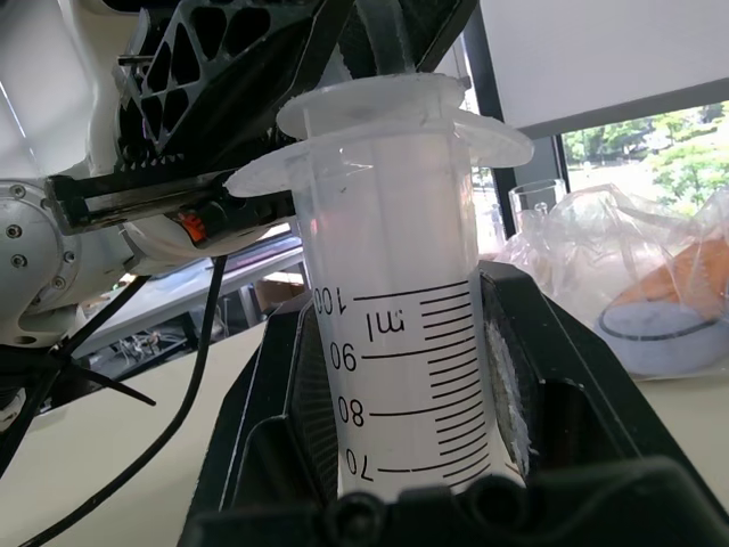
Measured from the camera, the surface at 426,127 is 7.4 centimetres away.
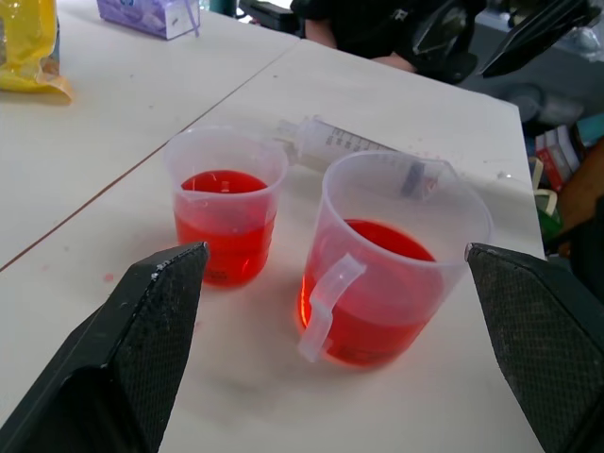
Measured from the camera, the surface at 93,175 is 32.2 centimetres away.
